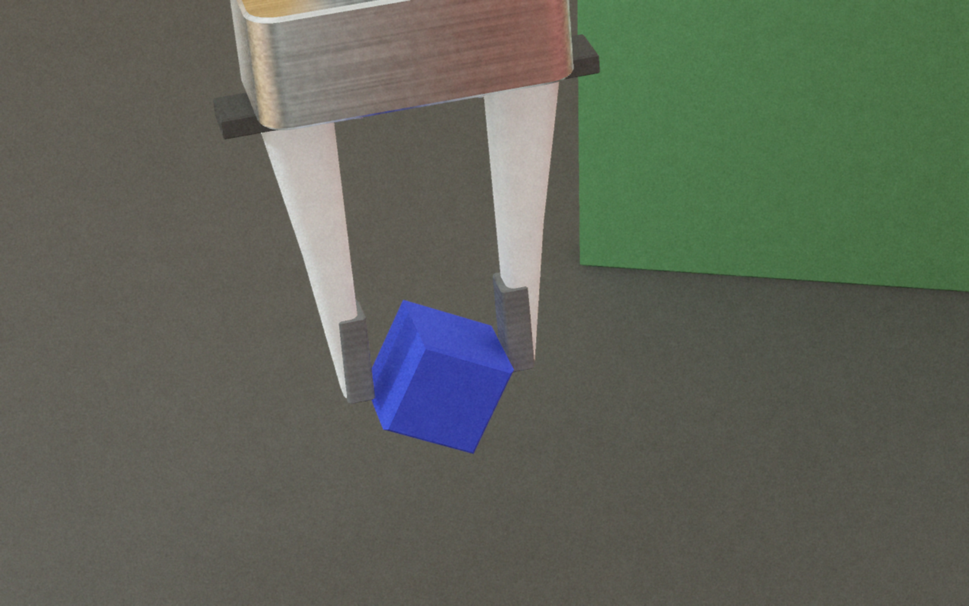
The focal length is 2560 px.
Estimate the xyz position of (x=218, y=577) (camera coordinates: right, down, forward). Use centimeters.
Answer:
(-21.8, 22.4, 209.0)

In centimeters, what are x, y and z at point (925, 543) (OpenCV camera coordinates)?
(36.2, 19.8, 210.0)

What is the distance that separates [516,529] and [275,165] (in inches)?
56.74

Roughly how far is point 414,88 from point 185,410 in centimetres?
161.7

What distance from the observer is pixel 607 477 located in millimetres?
2184

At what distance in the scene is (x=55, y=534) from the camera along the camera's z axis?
214.2 centimetres

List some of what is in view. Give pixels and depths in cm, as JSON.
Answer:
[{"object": "cube", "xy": [439, 377], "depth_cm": 74.2}]

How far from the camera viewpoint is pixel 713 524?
212.8 cm

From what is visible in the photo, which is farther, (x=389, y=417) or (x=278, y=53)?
(x=389, y=417)

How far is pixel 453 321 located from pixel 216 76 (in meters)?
2.053

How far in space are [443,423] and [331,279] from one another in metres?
0.057

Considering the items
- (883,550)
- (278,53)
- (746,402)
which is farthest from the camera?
(746,402)

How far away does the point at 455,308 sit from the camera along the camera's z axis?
240.0 centimetres

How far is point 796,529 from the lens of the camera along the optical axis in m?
2.120

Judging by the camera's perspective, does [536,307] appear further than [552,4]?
Yes

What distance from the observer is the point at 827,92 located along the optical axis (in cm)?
229.8

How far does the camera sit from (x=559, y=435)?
2234 mm

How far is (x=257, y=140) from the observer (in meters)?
2.664
